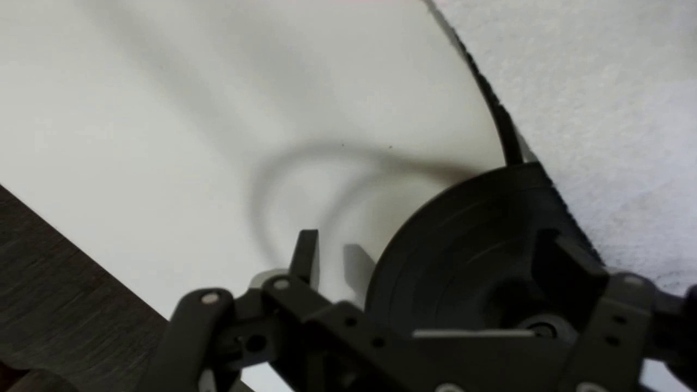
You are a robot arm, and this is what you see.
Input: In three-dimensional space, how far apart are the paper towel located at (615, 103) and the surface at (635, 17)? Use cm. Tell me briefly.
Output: About 3.1 cm apart.
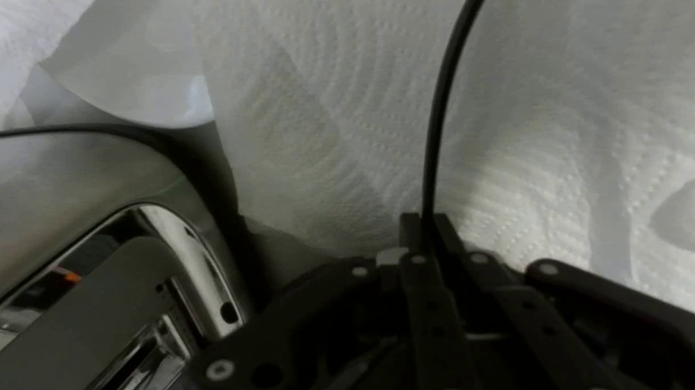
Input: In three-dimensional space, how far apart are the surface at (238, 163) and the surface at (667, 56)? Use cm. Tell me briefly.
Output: About 16.2 cm apart.
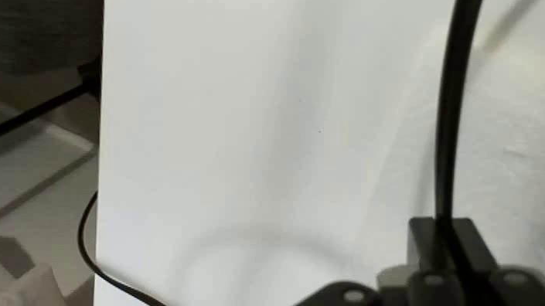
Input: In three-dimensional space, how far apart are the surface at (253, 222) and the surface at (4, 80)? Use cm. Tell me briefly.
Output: About 119.1 cm apart.
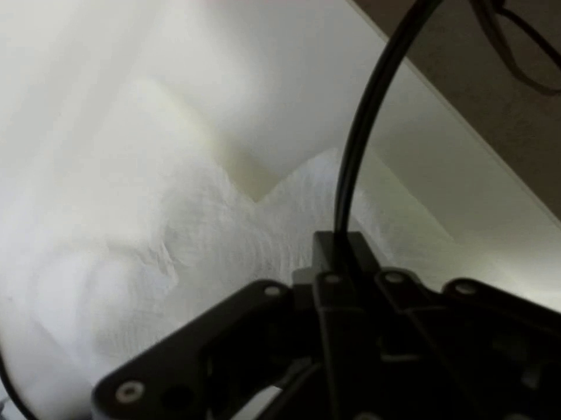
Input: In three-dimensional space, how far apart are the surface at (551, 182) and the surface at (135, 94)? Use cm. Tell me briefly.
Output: About 90.8 cm apart.
